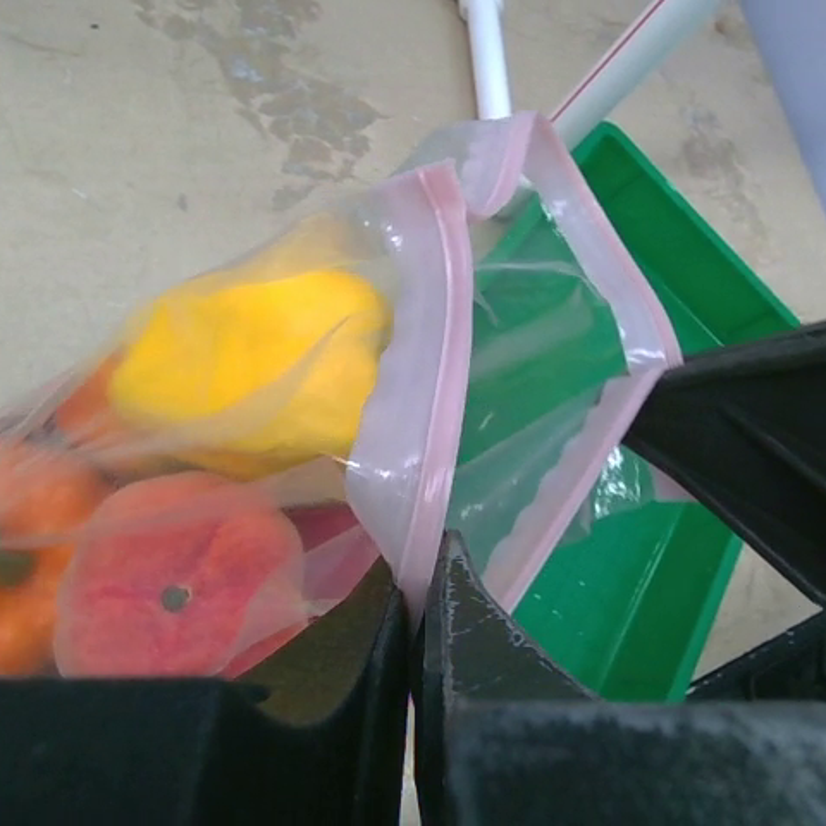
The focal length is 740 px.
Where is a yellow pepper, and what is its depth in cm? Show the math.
Location: (250, 357)
Edge pixels: (246, 283), (253, 478)
Size in the image = sqrt((253 - 246)^2 + (478 - 283)^2) = 195 px
True size: about 5.7 cm
Depth = focal length * true size / size in the image = 740 * 5.7 / 195 = 21.6 cm
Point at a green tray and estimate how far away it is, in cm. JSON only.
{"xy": [620, 603], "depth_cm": 49.2}
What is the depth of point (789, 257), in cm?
70.0
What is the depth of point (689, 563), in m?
0.492
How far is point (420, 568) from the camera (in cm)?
11.9
